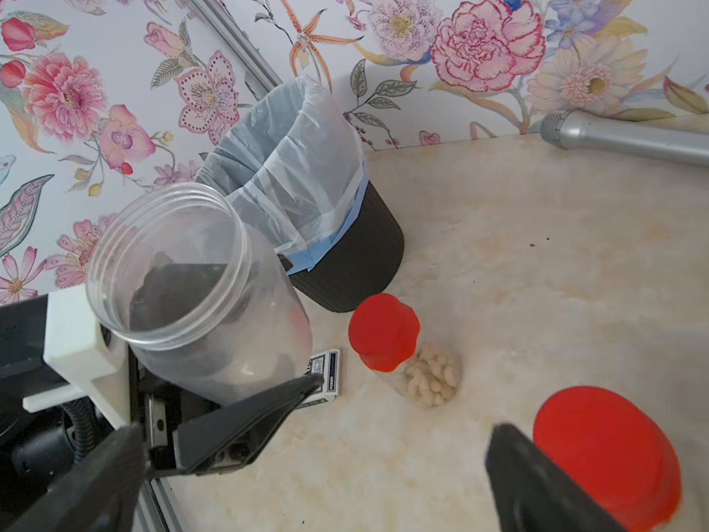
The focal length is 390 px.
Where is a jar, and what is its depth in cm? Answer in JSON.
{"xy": [411, 363], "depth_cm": 38.7}
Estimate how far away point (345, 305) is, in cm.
60.5
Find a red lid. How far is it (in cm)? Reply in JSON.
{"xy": [593, 431], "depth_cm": 23.0}
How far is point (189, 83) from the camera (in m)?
0.769
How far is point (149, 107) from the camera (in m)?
0.729
